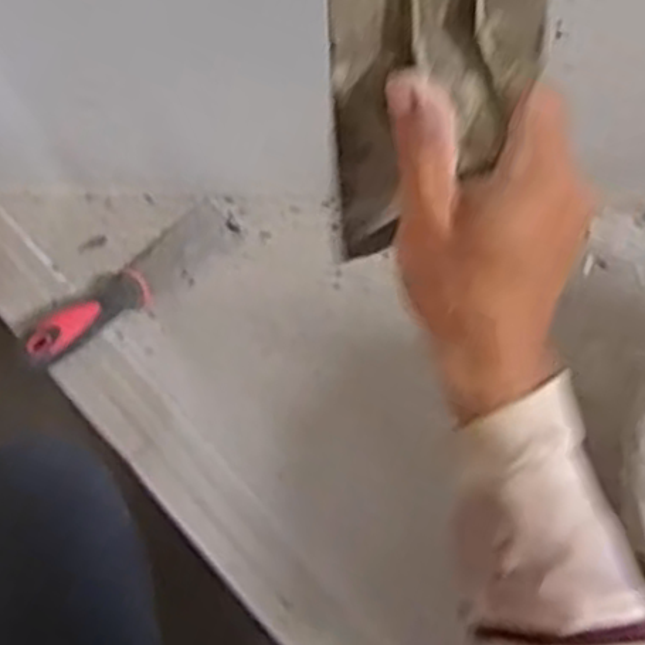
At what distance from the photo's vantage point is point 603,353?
0.784m

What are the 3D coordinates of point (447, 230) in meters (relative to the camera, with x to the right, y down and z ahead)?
(0.049, -0.038, 0.390)

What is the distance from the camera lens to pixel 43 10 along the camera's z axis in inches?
25.92

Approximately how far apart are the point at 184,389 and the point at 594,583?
0.416 m

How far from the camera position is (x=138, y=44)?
71.3 centimetres

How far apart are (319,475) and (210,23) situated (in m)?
0.354

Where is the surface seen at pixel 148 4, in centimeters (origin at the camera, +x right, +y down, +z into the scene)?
(-13.0, -23.6, 69.4)

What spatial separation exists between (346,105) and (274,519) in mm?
405

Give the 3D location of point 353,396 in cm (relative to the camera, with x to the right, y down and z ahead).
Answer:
(2.3, 5.4, 77.6)

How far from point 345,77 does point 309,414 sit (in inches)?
15.69

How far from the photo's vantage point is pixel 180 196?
80.0 centimetres

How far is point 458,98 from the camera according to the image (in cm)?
40.6

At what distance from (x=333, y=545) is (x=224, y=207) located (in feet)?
0.910

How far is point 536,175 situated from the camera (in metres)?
0.384

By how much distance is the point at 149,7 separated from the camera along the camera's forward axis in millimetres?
696

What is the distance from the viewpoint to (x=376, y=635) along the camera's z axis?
0.735 meters

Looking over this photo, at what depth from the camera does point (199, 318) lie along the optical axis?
0.772m
